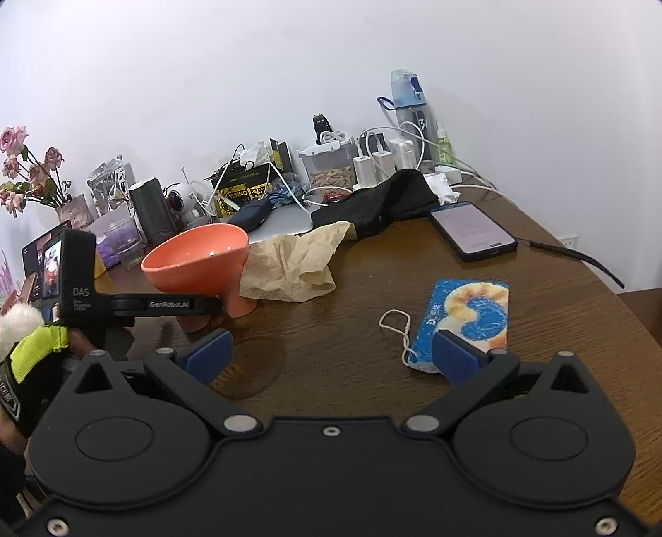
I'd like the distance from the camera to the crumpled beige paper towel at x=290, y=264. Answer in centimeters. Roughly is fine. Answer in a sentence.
Seen from the camera, the crumpled beige paper towel at x=290, y=264 lies at a depth of 37 cm.
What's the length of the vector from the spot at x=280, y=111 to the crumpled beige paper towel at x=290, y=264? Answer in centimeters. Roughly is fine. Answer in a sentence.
distance from the spot at x=280, y=111 to the crumpled beige paper towel at x=290, y=264 is roughly 52 cm
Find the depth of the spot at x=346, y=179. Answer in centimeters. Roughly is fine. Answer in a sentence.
Looking through the camera, the spot at x=346, y=179 is about 64 cm away.
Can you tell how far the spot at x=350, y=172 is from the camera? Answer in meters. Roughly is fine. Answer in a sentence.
The estimated depth of the spot at x=350, y=172 from the camera is 0.64 m.
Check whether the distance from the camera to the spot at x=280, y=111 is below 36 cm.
no
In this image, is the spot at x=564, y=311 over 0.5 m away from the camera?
no
